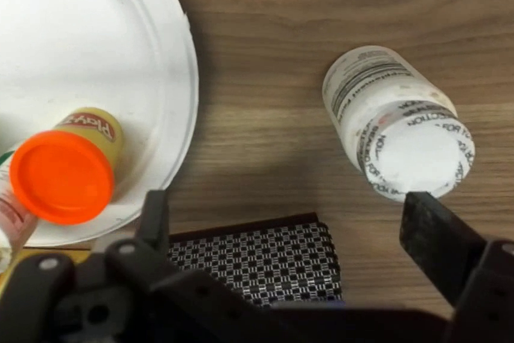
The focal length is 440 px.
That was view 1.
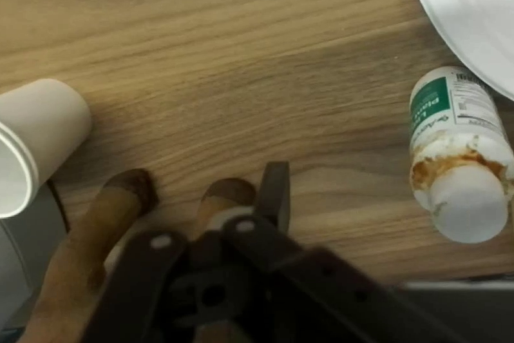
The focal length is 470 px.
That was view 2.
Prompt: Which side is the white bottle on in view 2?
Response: right

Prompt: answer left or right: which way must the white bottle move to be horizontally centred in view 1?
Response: left

